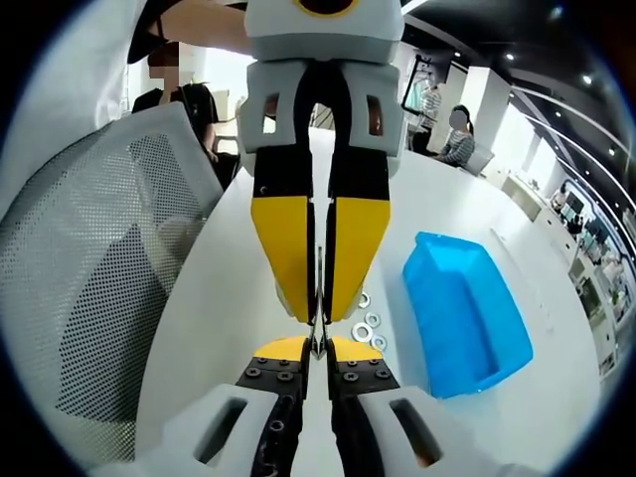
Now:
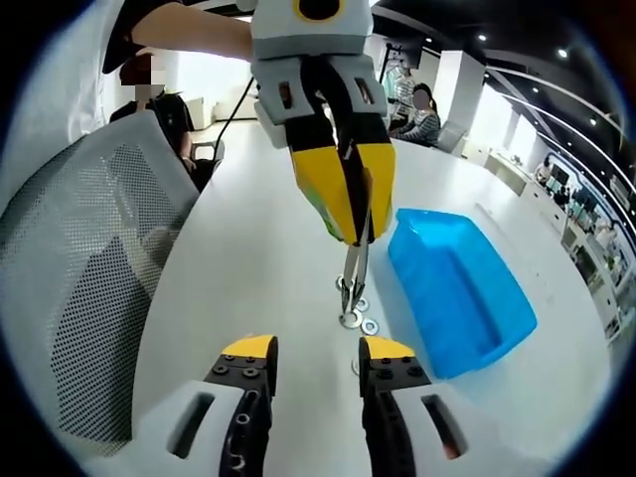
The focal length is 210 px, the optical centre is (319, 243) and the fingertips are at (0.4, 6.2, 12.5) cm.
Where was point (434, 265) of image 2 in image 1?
[445, 290]
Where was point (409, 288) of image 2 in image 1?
[419, 311]
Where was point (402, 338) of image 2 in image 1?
[406, 357]
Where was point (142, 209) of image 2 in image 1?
[165, 200]
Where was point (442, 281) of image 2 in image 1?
[450, 307]
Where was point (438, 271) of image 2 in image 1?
[448, 297]
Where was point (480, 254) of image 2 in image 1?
[488, 282]
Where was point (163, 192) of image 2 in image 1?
[187, 185]
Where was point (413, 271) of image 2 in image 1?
[425, 295]
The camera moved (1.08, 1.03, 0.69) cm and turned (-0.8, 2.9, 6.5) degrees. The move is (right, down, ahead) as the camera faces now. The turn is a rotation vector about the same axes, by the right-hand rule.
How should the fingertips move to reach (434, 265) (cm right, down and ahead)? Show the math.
Same point in image 1: (445, 290)
Lens distortion: too large to triangulate
Depth: about 15.1 cm
Right of the camera: about 9.3 cm
Down from the camera: about 1.8 cm
Offset = (right, down, depth) - fingertips = (9.3, 1.8, 15.1) - (0.4, 6.2, 12.5) = (8.9, -4.4, 2.6) cm
Would closing now pinch that exact spot? no
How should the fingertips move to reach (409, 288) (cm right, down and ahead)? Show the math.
Same point in image 1: (419, 311)
Lens distortion: too large to triangulate
Depth: about 18.4 cm
Right of the camera: about 8.6 cm
Down from the camera: about 4.3 cm
Offset = (right, down, depth) - fingertips = (8.6, 4.3, 18.4) - (0.4, 6.2, 12.5) = (8.2, -1.9, 5.9) cm
Would closing now pinch that exact spot? no
